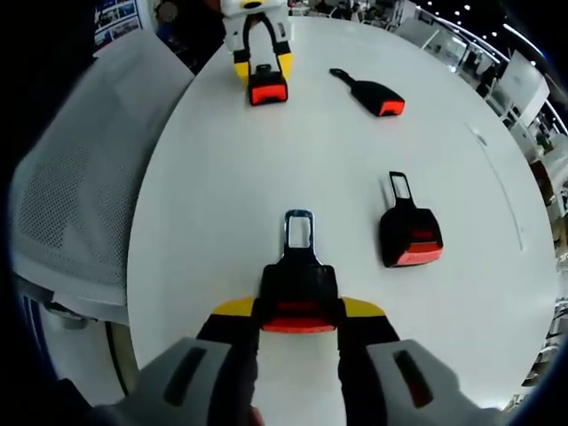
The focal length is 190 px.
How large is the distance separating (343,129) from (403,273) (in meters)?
0.17

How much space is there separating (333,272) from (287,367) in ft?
0.27

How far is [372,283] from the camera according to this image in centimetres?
13.1

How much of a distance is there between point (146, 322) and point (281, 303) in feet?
0.45

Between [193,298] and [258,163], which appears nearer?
[193,298]

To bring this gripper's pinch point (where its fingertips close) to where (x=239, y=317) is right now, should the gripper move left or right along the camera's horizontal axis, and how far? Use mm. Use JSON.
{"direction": "left", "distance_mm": 30}

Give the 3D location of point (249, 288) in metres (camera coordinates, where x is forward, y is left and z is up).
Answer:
(0.131, 0.031, -0.054)

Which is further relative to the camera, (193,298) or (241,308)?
(193,298)

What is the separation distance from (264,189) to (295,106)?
12.9 cm

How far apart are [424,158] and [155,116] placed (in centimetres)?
40.3

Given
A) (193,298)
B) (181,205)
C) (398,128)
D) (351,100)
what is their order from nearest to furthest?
(193,298), (181,205), (398,128), (351,100)

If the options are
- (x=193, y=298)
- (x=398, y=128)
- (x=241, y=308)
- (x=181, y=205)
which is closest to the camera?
(x=241, y=308)

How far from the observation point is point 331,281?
111 millimetres

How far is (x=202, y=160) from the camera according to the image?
7.06 inches

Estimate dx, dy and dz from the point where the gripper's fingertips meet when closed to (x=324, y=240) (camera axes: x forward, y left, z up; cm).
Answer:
(2.0, -2.2, 4.3)

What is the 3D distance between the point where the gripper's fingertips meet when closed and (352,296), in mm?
43

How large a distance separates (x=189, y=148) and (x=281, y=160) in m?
0.11

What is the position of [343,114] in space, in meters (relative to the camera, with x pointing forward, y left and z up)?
(0.206, -0.066, 0.130)

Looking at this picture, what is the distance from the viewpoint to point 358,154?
0.587 ft

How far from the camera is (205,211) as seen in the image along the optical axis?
156 mm

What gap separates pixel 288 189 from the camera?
0.535ft

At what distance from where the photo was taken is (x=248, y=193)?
16.2 cm

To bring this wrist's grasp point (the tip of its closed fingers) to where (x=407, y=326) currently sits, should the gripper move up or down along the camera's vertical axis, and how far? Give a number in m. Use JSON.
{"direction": "down", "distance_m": 0.029}

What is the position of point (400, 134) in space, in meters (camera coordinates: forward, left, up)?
(0.196, -0.142, 0.106)

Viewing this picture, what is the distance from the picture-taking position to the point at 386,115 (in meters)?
0.20

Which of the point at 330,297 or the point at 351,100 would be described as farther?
the point at 351,100

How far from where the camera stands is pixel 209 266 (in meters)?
0.14
